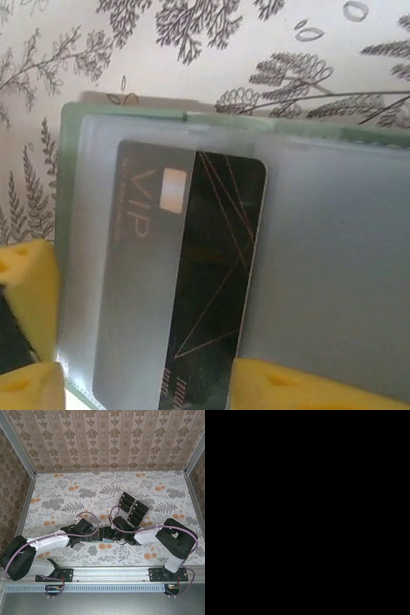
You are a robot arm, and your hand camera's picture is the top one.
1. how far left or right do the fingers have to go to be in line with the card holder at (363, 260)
Right by 42 millimeters
